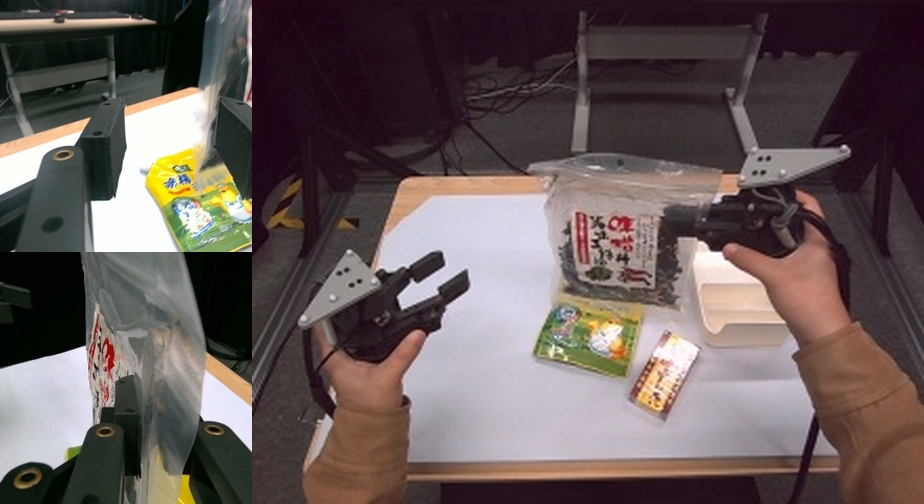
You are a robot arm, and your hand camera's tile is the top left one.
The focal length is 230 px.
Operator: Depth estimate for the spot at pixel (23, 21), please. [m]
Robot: 1.296
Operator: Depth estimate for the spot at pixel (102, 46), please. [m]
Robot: 2.154
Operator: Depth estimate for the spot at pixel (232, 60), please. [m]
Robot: 0.190
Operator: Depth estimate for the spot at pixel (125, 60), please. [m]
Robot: 2.538
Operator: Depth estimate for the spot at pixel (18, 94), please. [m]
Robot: 1.657
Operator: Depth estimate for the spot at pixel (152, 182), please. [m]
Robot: 0.368
